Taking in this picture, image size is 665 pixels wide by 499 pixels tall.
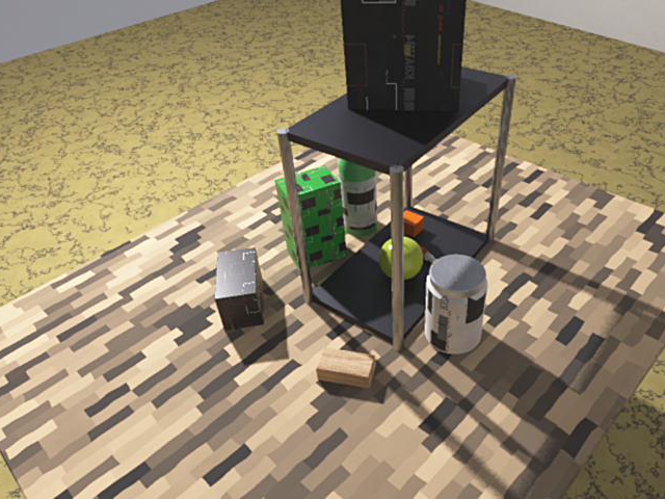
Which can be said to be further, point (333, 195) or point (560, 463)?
point (333, 195)

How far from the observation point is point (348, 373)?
0.776m

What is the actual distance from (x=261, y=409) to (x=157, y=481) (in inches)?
6.22

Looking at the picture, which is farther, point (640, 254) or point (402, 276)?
point (640, 254)

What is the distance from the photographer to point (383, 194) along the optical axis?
3.818 feet

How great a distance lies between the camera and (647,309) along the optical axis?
0.851m

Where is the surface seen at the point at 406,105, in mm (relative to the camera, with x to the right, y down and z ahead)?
(103, -200, 745)

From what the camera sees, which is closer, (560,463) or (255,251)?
(560,463)

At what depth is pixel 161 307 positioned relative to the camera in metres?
0.955

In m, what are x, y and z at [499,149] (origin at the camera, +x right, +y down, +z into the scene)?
(0.277, -0.167, 0.885)

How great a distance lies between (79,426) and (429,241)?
2.104 ft

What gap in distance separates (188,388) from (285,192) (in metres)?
0.340

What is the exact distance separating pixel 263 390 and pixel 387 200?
51.5cm

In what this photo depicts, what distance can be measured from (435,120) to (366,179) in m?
0.273

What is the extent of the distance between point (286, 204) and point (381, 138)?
271 millimetres

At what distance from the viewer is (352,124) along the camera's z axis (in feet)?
2.400

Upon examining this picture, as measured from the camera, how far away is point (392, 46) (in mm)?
697

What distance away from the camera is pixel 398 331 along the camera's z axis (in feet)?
2.639

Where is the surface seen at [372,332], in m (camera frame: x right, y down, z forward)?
(0.065, 0.132, 0.864)

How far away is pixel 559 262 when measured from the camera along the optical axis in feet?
3.129

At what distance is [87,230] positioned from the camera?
2552 millimetres
